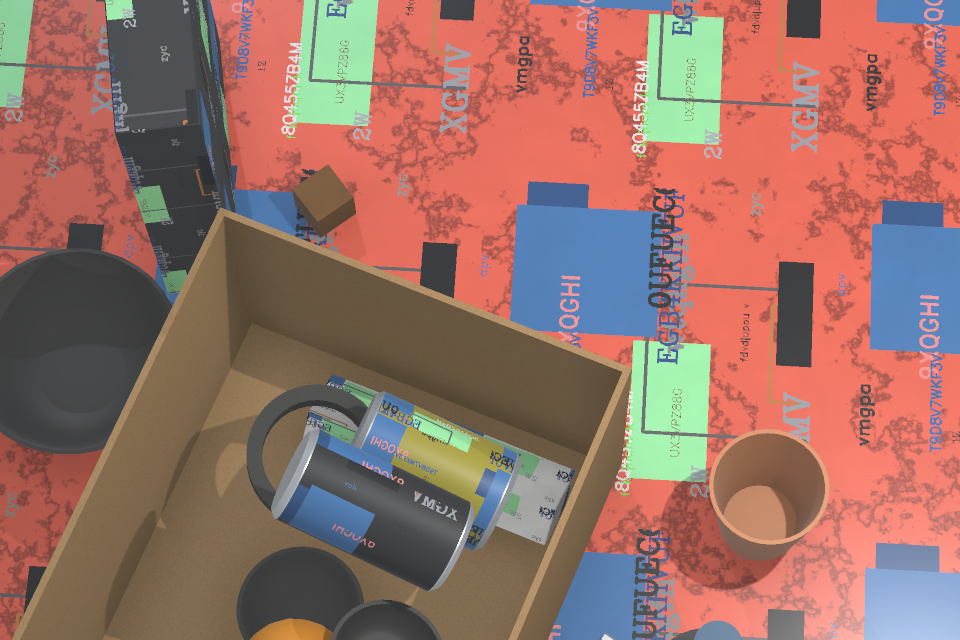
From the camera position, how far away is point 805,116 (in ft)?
7.360

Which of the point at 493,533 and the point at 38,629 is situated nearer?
the point at 38,629

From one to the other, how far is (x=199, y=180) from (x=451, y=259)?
270mm

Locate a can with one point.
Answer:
(373, 510)

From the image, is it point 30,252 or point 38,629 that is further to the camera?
point 30,252

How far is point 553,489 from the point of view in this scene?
2097 mm

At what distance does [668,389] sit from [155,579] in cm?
40.1

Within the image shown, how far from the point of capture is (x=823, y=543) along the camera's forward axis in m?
2.130

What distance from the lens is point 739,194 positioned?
2223 millimetres

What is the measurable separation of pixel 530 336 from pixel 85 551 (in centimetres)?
33.1

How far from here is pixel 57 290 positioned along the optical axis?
7.151 feet

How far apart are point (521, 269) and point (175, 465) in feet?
0.985

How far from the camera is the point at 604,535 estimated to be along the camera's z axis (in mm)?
2135

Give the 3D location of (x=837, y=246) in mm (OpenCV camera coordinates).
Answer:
(269, -55, 2207)

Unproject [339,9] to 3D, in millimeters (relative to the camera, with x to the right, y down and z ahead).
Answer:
(-109, -241, 2279)

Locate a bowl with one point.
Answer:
[73,346]

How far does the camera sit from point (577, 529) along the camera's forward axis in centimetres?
200.6

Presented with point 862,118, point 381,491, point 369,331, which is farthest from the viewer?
point 862,118

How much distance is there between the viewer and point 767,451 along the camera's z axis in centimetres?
209.0
